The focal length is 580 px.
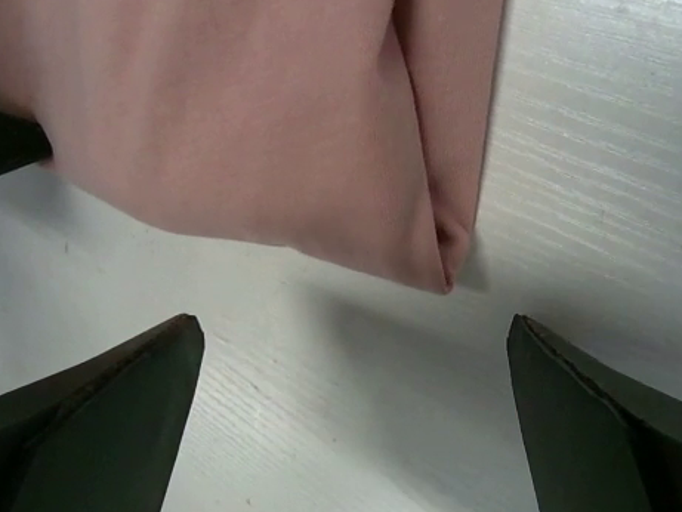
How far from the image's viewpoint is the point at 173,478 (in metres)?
0.285

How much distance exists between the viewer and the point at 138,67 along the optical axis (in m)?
0.178

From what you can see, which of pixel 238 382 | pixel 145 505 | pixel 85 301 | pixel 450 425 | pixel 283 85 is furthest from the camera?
pixel 85 301

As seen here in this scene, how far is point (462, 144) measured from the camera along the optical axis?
0.139m

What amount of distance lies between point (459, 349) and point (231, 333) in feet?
0.317

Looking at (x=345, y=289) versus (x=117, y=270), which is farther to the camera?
(x=117, y=270)

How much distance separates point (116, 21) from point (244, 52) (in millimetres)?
58

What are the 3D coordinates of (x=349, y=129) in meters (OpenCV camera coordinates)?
(0.002, -0.031, 0.141)

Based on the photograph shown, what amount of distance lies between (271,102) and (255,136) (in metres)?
0.011

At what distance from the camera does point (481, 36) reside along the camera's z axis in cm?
12.8

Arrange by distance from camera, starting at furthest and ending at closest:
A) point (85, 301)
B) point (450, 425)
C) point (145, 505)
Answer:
point (85, 301) > point (450, 425) > point (145, 505)

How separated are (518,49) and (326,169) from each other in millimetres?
54

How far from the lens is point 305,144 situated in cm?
14.9

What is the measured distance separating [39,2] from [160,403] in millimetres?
177

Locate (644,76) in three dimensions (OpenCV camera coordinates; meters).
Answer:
(0.061, -0.036, 0.113)

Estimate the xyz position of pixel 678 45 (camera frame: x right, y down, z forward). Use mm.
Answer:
(66, -41, 108)

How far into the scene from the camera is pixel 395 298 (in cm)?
16.9

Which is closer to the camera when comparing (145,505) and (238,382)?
(145,505)

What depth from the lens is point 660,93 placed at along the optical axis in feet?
0.369

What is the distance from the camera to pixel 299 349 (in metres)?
0.201

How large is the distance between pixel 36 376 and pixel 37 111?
0.587 ft

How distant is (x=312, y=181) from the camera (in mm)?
151

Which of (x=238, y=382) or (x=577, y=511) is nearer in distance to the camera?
(x=577, y=511)
